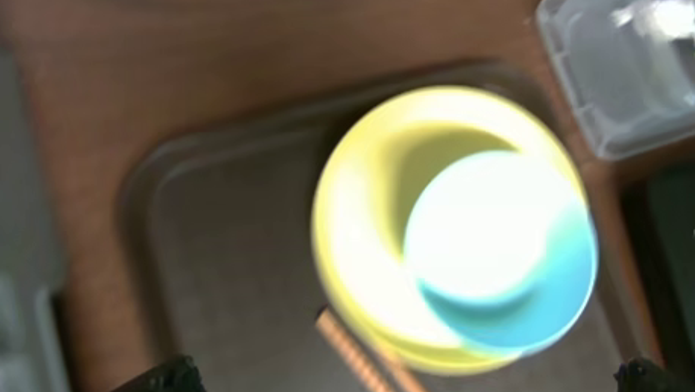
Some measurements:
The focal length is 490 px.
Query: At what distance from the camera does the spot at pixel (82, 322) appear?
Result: In this image, the depth of the spot at pixel (82, 322) is roughly 30.9 cm.
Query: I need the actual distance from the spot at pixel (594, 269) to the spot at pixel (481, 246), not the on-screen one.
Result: The Euclidean distance from the spot at pixel (594, 269) to the spot at pixel (481, 246) measures 7.4 cm.
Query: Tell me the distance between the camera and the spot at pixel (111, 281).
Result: The depth of the spot at pixel (111, 281) is 31.5 cm.
